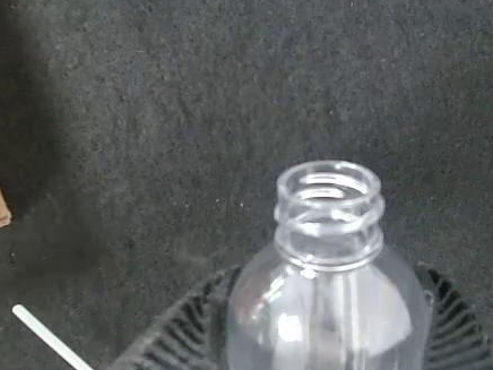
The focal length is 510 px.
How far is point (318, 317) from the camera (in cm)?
10.3
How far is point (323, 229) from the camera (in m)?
0.103
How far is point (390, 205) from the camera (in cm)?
17.7
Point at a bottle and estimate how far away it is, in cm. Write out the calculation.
Pixel: (328, 325)
Endpoints: (227, 328), (427, 328)
Apparent span = 427 - 227 = 200 px
Actual span: about 4.3 cm
Distance = focal length * actual span / apparent span = 510 * 4.3 / 200 = 11.0 cm
